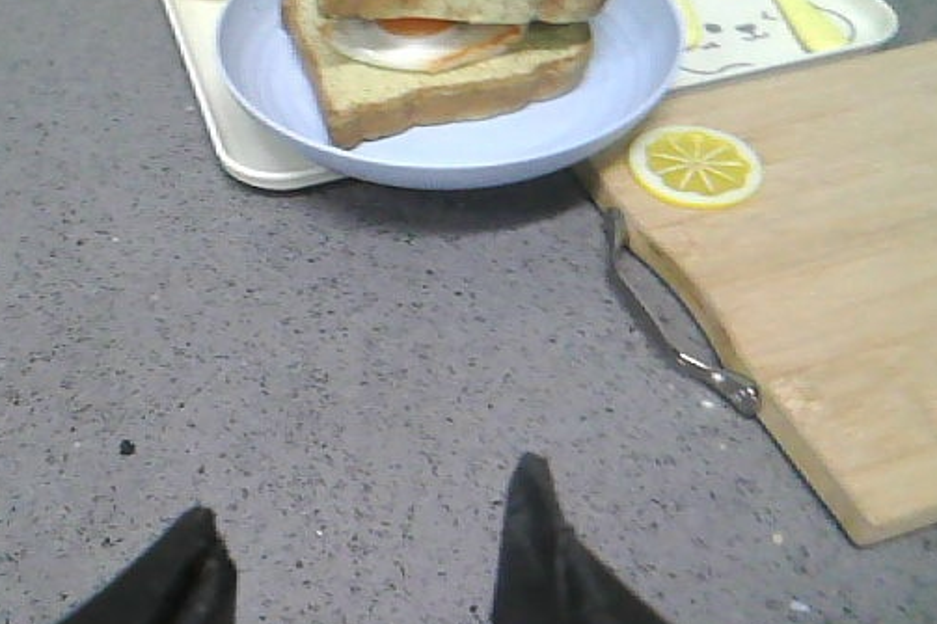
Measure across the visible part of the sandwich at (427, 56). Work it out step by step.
True span ≈ 13.9 cm
Endpoints: (300, 56), (589, 56)
Apparent span = 589 - 300 = 289 px
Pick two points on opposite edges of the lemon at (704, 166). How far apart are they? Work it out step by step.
True span ≈ 6.0 cm
Endpoints: (630, 166), (760, 166)
Apparent span = 760 - 630 = 130 px
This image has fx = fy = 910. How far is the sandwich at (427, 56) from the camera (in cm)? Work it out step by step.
Depth = focal length * true span / apparent span = 910 * 13.9 / 289 = 43.8 cm
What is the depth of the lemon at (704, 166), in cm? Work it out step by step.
Depth = focal length * true span / apparent span = 910 * 6.0 / 130 = 42.0 cm
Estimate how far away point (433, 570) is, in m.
0.305
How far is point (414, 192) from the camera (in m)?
0.435
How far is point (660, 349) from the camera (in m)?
0.365
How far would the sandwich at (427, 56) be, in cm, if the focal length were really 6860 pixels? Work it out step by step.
Depth = focal length * true span / apparent span = 6860 * 13.9 / 289 = 329.9 cm
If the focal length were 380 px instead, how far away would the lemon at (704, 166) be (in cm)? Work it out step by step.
Depth = focal length * true span / apparent span = 380 * 6.0 / 130 = 17.5 cm
